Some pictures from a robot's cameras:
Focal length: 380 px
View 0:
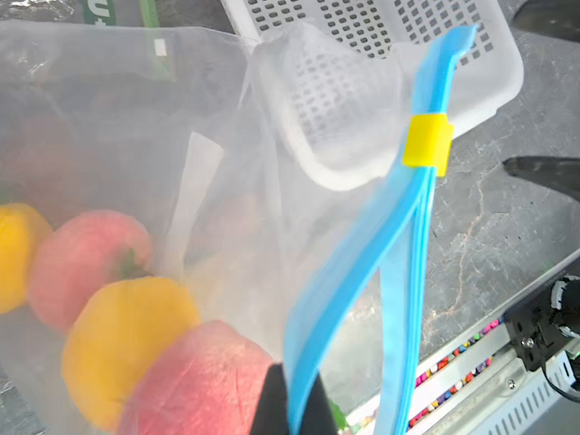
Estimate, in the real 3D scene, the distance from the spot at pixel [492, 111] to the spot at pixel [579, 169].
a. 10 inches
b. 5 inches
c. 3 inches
a
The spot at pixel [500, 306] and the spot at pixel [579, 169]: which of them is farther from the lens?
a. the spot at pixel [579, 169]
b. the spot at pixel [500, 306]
b
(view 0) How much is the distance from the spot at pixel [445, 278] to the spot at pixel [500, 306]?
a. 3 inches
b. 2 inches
a
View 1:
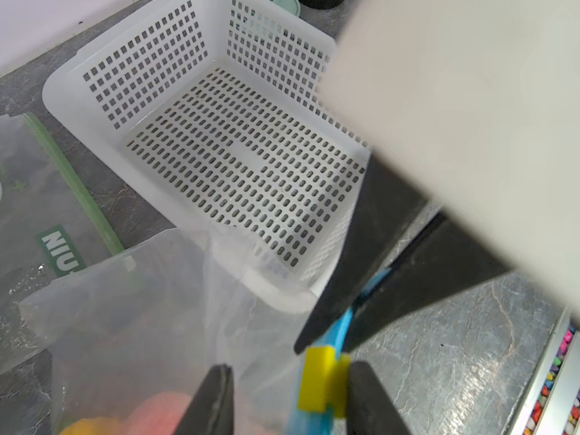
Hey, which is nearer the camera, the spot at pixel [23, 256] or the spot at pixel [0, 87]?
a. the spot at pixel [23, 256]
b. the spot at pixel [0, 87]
a
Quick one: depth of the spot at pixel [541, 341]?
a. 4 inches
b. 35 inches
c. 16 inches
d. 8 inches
c
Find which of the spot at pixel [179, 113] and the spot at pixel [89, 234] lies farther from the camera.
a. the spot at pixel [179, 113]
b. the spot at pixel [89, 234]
a
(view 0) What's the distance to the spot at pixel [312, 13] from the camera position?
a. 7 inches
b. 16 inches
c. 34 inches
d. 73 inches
b
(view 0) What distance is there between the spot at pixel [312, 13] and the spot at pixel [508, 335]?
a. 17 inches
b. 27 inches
a
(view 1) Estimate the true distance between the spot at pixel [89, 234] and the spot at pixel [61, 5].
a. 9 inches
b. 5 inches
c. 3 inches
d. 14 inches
d
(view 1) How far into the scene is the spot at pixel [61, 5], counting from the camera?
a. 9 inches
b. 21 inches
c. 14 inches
b
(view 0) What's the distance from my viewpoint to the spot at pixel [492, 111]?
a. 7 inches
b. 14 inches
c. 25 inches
b
